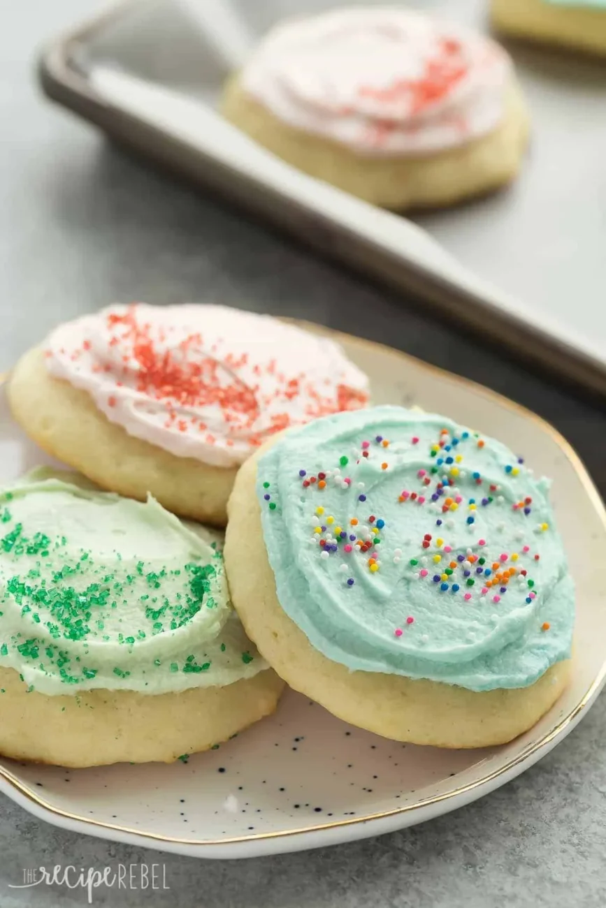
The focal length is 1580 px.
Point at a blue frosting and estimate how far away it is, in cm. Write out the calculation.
Location: (415, 548)
Endpoints: (263, 456), (570, 644)
Size in pixels = √((570 - 263)² + (644 - 456)²) = 360 px
Actual size ≈ 6.2 cm
Distance = focal length × actual size / size in pixels = 1580 × 6.2 / 360 = 27.2 cm
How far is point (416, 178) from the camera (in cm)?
39.2
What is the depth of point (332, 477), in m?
0.274
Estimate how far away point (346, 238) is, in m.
0.356
